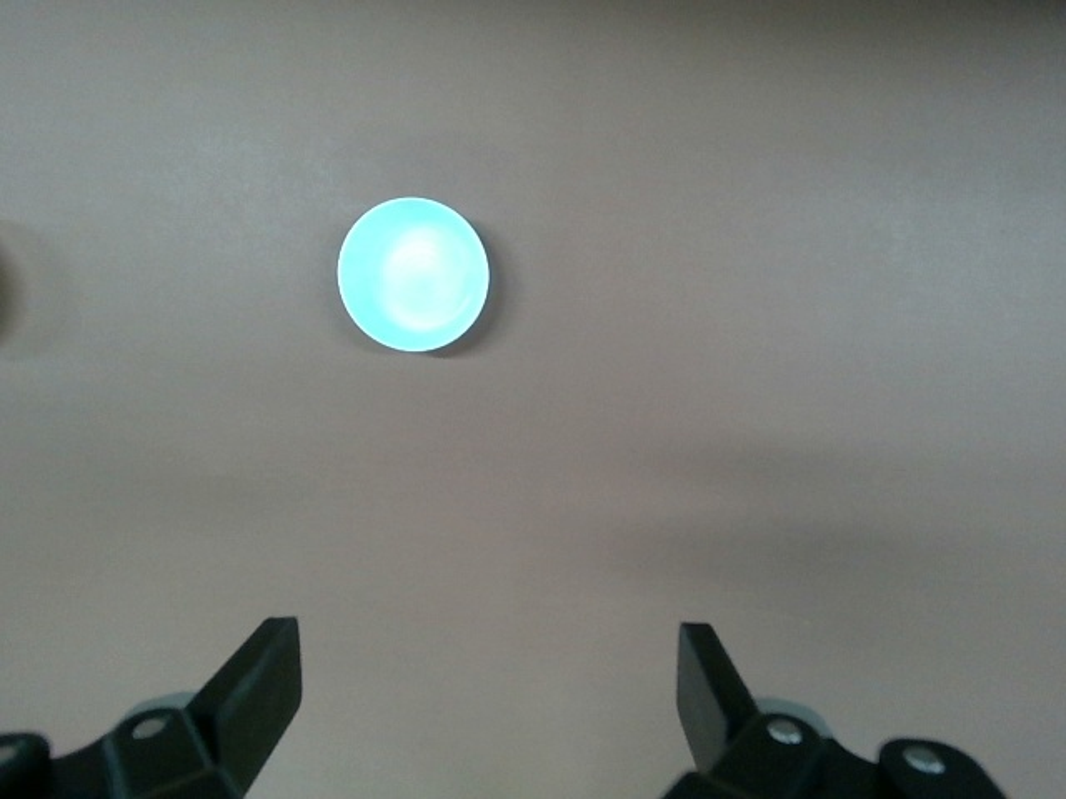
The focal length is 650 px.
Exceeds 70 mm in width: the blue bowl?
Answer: Yes
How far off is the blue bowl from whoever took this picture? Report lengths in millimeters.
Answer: About 541 mm.
